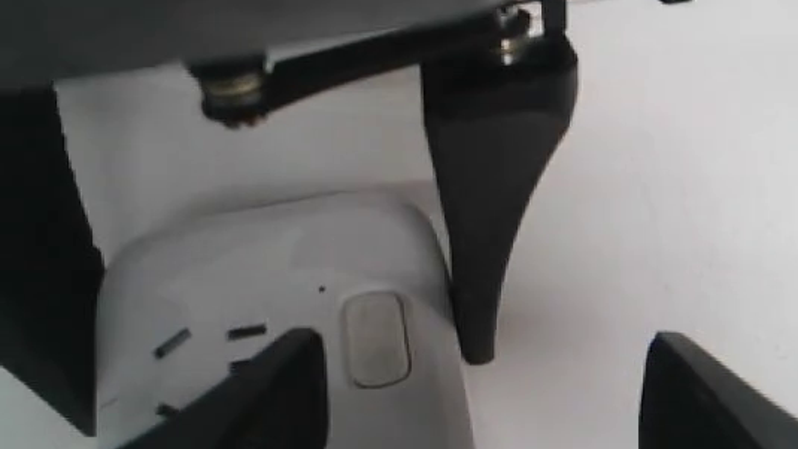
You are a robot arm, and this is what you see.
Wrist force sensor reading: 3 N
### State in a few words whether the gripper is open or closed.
Open, around an object

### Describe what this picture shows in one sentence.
Dark gripper fingers reach around a pale, rounded object with dark slots and an oval raised area on its face, against a plain light surface.

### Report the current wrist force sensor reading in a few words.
3 N

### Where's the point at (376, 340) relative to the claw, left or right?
Left

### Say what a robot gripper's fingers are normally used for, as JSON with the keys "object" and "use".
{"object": "gripper fingers", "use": "grasping and holding objects"}

